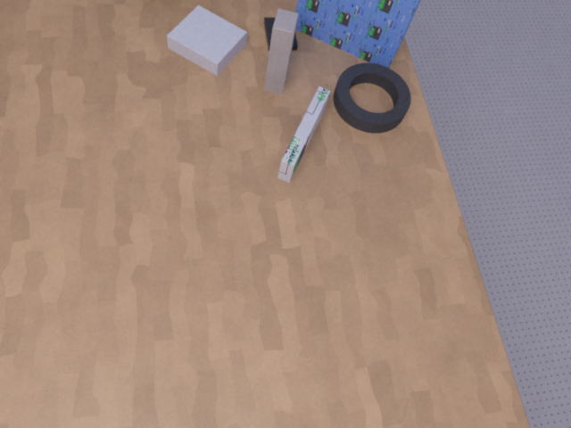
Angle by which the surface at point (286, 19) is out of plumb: 90 degrees
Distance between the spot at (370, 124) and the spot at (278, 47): 17.3 centimeters
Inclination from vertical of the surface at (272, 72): 0 degrees
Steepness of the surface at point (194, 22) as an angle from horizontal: 0 degrees
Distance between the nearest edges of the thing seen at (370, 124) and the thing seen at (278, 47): 7.7 centimeters
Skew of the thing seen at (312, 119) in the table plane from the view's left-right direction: 67 degrees
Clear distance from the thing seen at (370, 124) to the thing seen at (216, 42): 15.9 centimeters
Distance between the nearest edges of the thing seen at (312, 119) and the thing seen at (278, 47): 5.1 centimeters
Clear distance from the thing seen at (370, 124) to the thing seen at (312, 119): 1.8 centimeters
